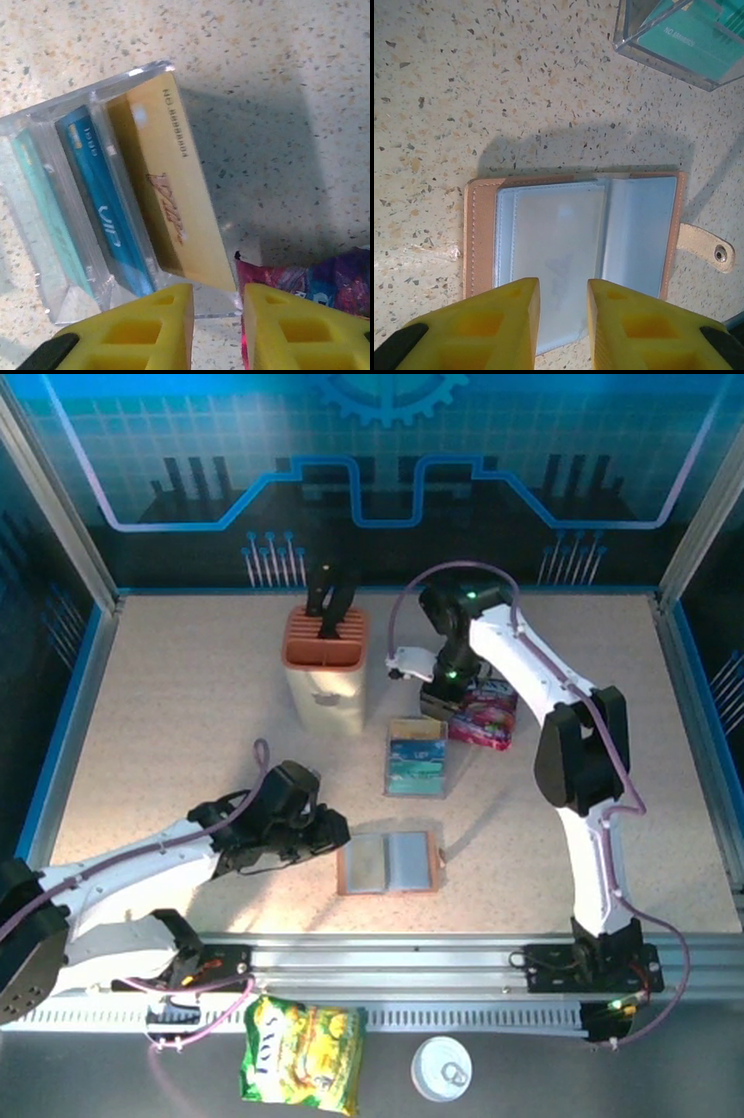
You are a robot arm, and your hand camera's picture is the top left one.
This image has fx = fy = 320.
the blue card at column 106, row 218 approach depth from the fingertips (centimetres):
5.6
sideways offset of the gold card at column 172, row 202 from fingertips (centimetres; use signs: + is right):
-1.8
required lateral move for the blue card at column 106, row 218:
left
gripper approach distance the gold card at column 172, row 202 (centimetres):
4.6
